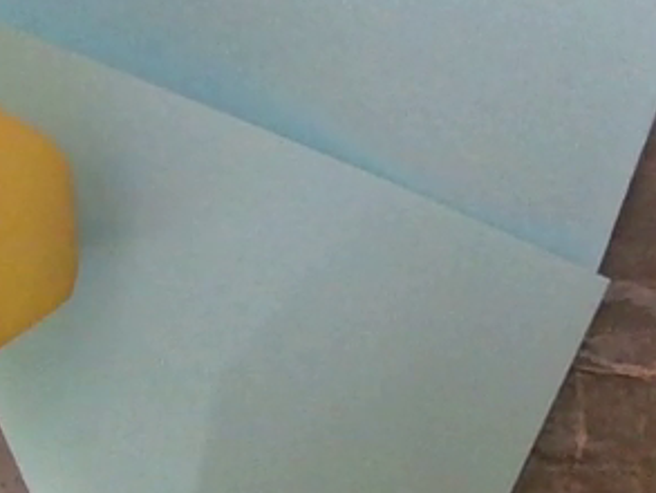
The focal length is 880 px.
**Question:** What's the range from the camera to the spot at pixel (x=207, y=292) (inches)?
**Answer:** roughly 3.8 inches

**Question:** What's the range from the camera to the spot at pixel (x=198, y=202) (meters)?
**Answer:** roughly 0.096 meters

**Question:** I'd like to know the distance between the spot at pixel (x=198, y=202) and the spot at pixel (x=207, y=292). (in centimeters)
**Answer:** roughly 1.0 centimeters

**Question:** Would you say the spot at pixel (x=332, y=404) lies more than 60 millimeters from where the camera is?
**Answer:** yep

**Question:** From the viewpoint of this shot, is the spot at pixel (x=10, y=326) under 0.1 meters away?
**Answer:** yep

